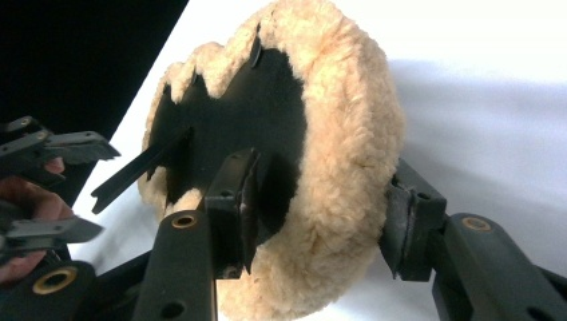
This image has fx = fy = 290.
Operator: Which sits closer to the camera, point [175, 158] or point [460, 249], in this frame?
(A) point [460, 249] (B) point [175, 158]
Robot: (A)
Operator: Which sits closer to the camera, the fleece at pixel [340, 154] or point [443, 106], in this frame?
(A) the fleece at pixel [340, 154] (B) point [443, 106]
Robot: (A)
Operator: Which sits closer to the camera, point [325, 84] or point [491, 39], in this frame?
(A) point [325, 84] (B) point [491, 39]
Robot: (A)
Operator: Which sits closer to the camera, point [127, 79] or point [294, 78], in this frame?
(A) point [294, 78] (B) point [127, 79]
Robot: (A)
